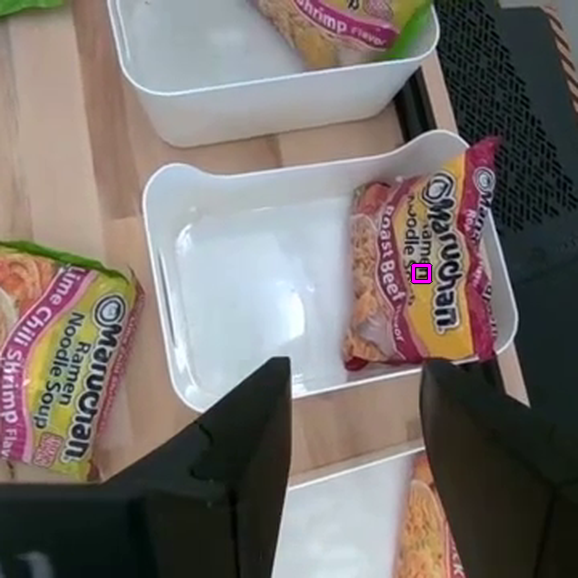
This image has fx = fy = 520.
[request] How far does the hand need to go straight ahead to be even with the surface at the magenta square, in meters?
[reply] 0.180 m ahead.
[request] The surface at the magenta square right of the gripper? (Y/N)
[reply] Y
